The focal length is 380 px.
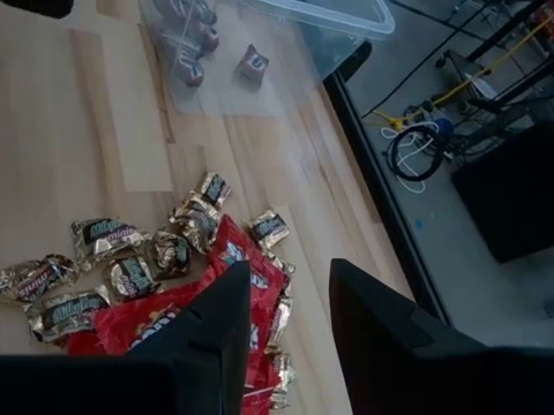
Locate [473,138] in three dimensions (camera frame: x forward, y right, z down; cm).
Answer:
(257.4, 128.9, -45.2)

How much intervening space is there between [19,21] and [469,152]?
274.9 centimetres

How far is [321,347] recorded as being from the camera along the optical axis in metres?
0.330

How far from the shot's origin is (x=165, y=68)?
1.216 feet

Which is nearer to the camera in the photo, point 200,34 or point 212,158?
point 200,34

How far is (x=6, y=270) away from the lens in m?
0.222

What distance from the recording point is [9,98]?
0.277m

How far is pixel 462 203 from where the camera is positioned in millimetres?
2366

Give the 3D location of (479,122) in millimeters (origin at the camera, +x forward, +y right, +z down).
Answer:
(2784, 1434, -603)

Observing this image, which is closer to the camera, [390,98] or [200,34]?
[200,34]

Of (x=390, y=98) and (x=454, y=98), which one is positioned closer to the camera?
(x=390, y=98)

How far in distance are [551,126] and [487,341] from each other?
3.746 feet

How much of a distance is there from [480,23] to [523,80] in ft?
4.352

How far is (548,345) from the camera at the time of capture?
214.9 centimetres

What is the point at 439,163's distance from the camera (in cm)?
206.0

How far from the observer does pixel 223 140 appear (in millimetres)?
379

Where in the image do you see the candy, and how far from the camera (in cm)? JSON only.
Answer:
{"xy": [148, 279], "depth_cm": 26.0}

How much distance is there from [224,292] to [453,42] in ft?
13.444
